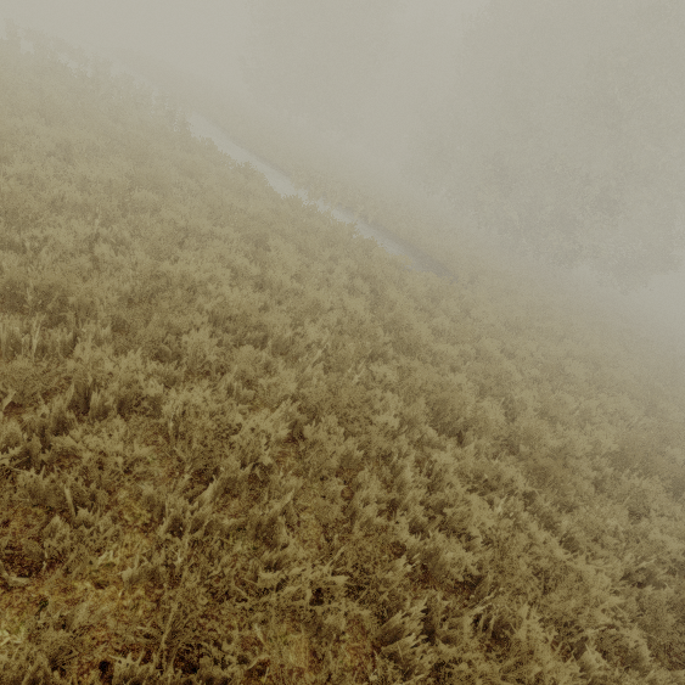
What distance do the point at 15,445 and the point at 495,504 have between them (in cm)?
489

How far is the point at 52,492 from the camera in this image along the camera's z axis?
2.82 meters

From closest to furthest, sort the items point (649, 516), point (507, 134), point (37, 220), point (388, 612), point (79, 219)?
point (388, 612)
point (37, 220)
point (79, 219)
point (649, 516)
point (507, 134)

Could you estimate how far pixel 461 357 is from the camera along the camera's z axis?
325 inches

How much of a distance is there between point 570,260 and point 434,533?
80.5ft

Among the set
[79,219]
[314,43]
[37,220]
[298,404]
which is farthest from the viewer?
[314,43]

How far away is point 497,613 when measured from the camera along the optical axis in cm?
339

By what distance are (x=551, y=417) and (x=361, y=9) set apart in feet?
114

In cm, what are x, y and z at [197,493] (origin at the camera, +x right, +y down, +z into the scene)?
(-123, 128, 327)

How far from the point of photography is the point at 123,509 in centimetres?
308

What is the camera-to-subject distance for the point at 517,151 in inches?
960

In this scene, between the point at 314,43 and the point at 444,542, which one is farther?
the point at 314,43

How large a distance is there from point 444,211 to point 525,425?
3043cm

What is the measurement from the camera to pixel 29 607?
2.38 metres

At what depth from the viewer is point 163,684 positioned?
2222mm

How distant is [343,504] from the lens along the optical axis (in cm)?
365

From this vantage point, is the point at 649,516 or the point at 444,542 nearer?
the point at 444,542

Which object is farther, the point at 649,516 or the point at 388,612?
the point at 649,516

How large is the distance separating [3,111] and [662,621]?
13.4 m

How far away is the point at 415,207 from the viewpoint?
24765mm
